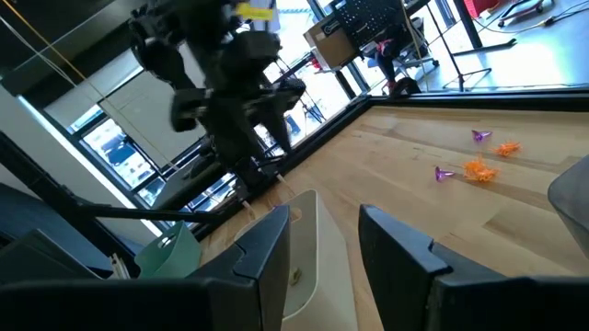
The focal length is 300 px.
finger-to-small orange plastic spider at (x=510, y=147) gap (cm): 34
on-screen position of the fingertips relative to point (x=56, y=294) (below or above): above
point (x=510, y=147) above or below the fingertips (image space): above
